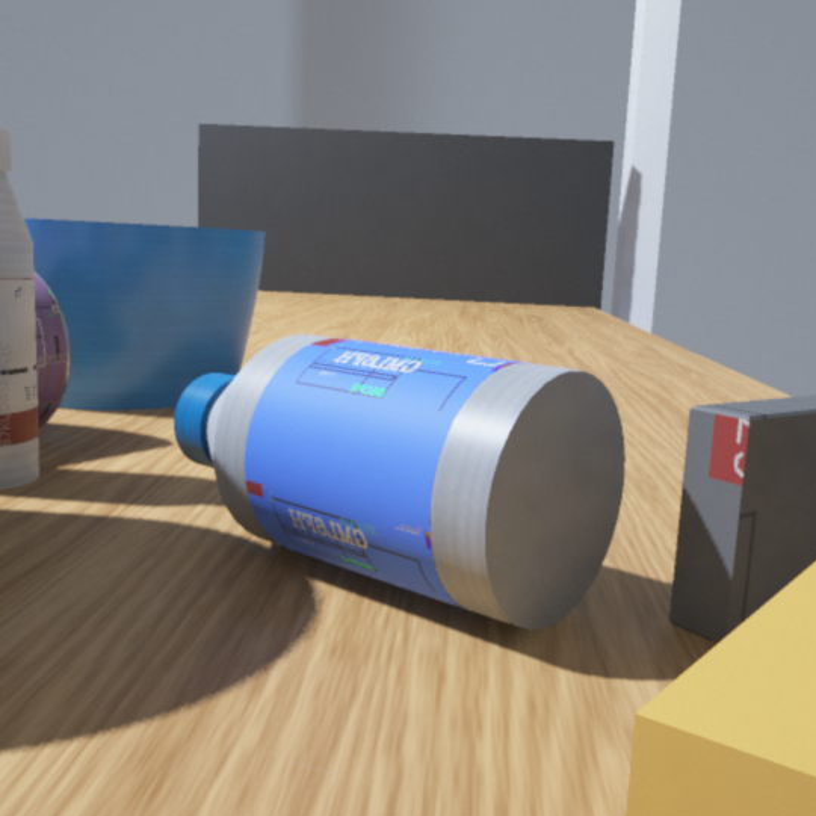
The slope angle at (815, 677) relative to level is 0 deg.
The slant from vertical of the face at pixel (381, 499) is 0 deg.
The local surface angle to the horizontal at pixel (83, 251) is 84 deg.
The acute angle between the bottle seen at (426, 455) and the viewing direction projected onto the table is 50 deg.
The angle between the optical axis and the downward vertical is 81 deg.
